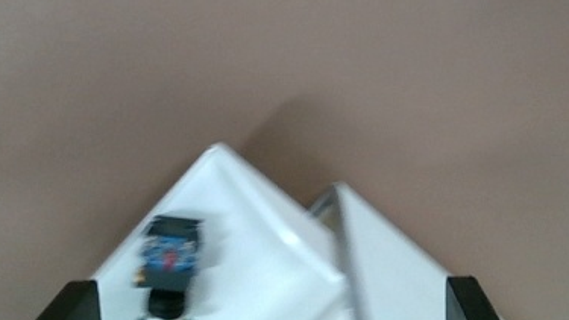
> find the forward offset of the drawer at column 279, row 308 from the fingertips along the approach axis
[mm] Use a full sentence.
In the gripper's forward direction, the gap from the tips to the drawer at column 279, row 308 measures 241 millimetres.
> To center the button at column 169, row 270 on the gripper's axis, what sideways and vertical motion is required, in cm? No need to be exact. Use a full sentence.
Aligning the claw with the button at column 169, row 270 in the gripper's own frame takes 8 centimetres left and 9 centimetres down.
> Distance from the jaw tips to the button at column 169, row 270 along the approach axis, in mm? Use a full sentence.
The fingertips would draw level with the button at column 169, row 270 after a forward move of 203 millimetres.
